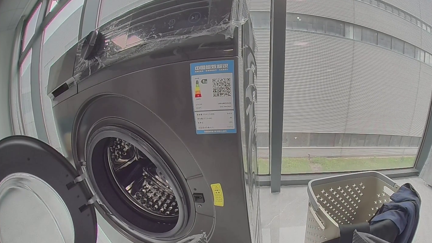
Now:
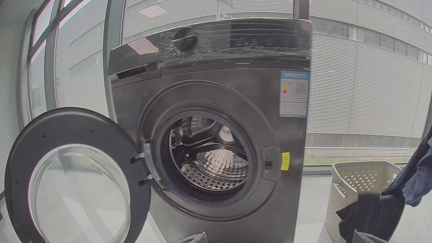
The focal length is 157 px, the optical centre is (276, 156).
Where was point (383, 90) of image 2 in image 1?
[377, 88]
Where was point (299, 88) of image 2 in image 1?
[219, 88]
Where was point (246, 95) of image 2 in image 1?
[152, 106]
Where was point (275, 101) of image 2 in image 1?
[188, 112]
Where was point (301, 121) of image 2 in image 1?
[230, 138]
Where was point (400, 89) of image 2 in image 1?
[397, 86]
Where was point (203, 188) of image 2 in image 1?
[149, 212]
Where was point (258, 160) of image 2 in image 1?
[186, 191]
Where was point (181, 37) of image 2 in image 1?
[89, 45]
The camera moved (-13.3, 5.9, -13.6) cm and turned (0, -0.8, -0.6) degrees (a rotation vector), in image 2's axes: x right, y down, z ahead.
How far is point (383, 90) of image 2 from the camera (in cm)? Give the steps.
Match in image 1: (377, 88)
Lens distortion: too large to triangulate
Depth: about 110.8 cm
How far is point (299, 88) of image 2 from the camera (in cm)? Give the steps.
Match in image 1: (219, 88)
Lens distortion: too large to triangulate
Depth: about 34.9 cm
